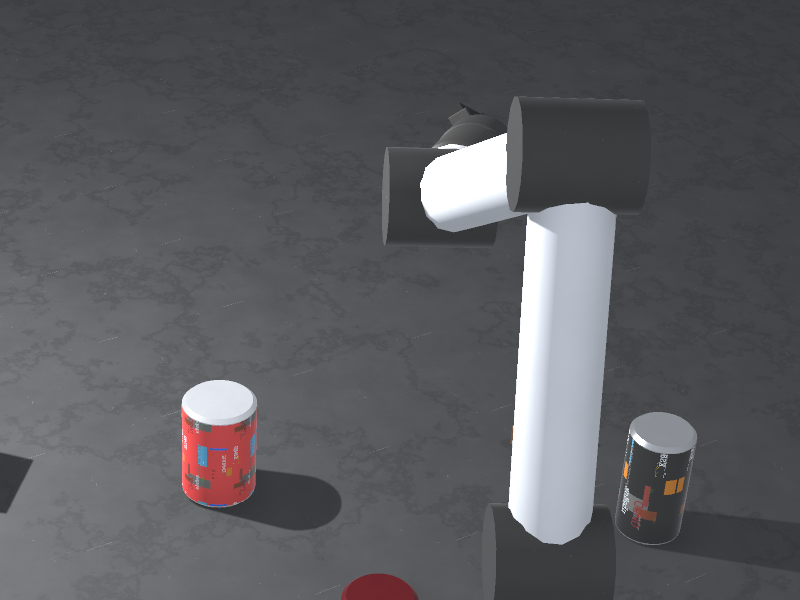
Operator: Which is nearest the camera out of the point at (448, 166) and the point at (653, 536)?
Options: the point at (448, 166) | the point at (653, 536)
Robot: the point at (448, 166)
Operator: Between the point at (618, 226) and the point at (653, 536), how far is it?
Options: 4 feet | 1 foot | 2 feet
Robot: 2 feet
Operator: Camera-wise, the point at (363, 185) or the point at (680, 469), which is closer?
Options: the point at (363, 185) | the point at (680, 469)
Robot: the point at (680, 469)
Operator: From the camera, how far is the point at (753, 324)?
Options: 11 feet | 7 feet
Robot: 7 feet
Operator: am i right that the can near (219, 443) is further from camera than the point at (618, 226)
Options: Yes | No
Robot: No
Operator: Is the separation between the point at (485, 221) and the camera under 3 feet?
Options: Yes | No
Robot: No
